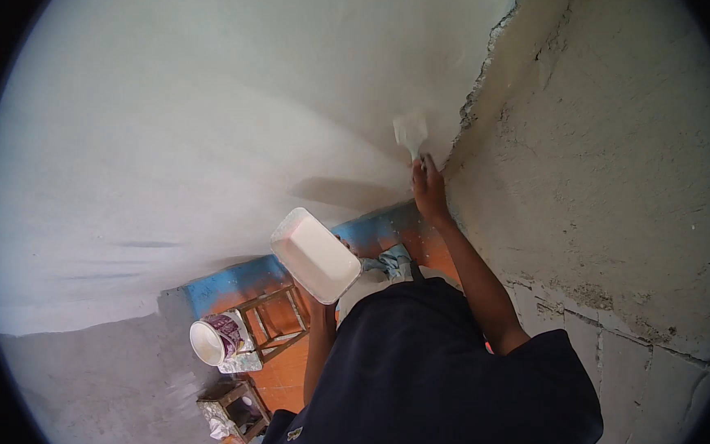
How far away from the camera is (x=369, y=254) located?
1516mm

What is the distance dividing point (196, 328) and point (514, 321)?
3.508 ft

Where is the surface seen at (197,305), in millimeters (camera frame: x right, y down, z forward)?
(-1376, 718, 1775)

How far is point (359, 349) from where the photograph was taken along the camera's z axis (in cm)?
35.0

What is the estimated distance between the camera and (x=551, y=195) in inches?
18.61

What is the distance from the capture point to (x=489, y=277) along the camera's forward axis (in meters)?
0.412

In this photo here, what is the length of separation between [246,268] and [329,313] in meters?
1.459

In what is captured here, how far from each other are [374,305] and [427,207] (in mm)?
220

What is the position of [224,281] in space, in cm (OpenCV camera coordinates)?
(-106.0, 47.7, 179.8)

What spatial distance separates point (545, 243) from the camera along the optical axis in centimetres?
58.2

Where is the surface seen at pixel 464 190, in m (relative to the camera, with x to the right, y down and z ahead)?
(0.527, -0.153, 1.126)

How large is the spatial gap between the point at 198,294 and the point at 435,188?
6.976ft

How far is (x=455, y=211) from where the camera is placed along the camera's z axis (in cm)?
139.9

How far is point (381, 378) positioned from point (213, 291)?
1.968 metres

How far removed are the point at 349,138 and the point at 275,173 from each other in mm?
180

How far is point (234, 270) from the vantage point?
1764 millimetres

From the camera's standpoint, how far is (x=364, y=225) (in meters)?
1.551

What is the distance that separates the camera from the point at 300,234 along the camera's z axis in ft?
1.793

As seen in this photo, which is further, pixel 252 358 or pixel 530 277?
pixel 252 358
